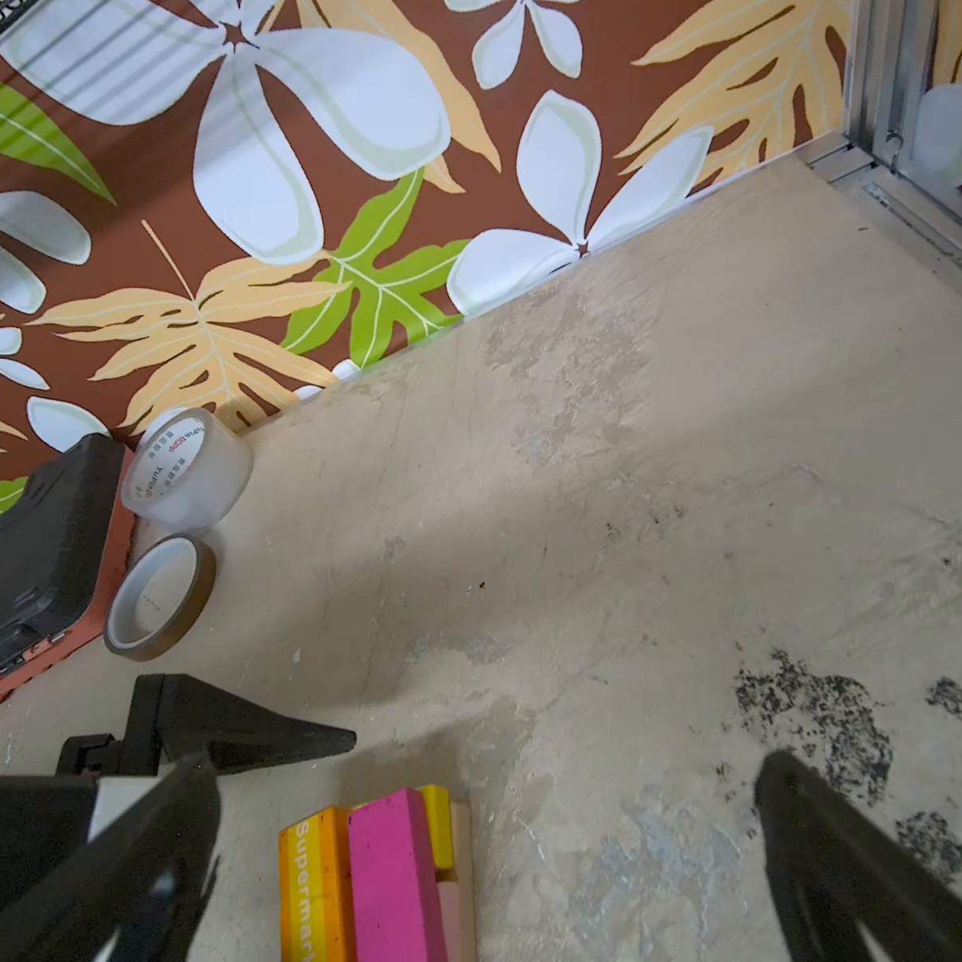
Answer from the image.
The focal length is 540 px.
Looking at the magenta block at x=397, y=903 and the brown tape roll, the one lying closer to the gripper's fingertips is the magenta block.
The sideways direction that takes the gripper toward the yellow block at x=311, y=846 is left.
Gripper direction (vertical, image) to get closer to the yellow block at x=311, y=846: down.
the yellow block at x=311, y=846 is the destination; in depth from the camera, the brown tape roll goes closer
